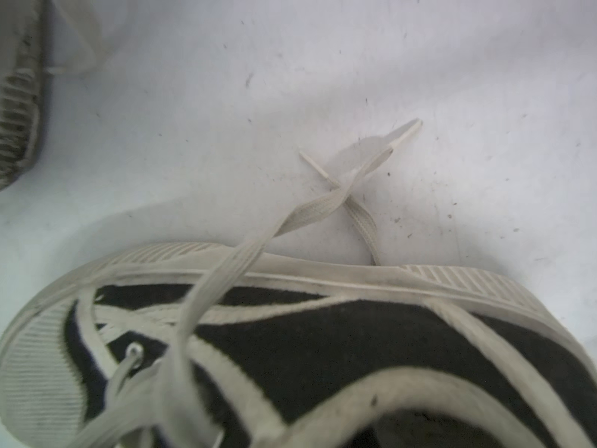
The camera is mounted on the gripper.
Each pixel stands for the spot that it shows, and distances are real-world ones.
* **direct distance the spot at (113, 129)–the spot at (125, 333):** 87 mm.
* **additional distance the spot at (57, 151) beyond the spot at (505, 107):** 39 mm.
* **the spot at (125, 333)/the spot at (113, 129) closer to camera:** The spot at (125, 333).
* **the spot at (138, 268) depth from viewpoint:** 111 mm.
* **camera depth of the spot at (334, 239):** 120 mm.
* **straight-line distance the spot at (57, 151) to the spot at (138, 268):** 76 mm.
